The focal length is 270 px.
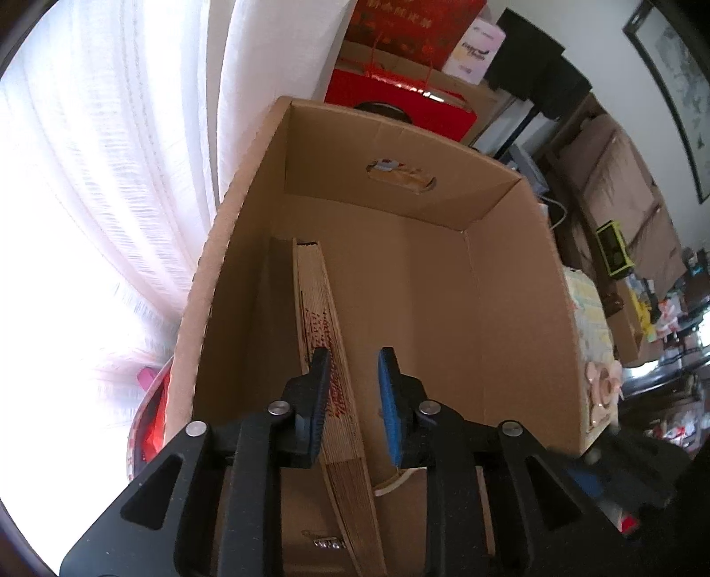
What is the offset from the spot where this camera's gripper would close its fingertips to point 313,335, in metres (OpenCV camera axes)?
(-0.029, 0.001, 0.065)

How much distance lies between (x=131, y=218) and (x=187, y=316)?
99 mm

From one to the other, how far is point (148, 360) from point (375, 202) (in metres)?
0.320

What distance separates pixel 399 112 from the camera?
1.302ft

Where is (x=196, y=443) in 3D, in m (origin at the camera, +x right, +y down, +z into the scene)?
(-0.044, 0.044, 0.058)

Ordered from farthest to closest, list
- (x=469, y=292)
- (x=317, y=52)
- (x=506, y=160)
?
(x=506, y=160), (x=469, y=292), (x=317, y=52)

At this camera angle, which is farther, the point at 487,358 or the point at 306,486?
the point at 487,358

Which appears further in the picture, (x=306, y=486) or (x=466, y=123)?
(x=466, y=123)

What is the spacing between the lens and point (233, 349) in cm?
14.5

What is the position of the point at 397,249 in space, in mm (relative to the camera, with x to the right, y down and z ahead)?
(45, -37, 270)

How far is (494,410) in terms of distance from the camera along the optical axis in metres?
0.209

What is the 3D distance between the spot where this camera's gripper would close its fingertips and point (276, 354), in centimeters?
9.0

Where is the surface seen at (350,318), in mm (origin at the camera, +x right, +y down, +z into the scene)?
(-2, 27, 226)

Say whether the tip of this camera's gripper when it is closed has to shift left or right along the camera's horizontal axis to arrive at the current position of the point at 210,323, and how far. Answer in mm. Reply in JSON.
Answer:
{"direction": "left", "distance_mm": 58}

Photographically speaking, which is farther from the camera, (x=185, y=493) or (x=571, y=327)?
(x=571, y=327)

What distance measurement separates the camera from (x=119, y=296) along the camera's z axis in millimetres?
175

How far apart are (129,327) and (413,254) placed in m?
0.299

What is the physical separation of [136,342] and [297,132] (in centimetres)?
26.0

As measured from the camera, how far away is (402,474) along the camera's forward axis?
6.84 inches

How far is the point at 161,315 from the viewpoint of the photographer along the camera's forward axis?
0.267 meters

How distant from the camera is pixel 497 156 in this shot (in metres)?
0.854

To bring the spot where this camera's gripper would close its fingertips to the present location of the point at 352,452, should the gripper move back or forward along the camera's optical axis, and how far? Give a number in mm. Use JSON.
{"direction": "forward", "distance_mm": 40}

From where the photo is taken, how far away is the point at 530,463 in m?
0.052

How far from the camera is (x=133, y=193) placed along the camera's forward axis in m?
0.112

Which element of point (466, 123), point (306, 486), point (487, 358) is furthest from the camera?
point (466, 123)

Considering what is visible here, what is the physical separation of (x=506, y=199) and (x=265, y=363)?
0.269 m

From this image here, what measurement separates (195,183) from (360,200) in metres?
0.169
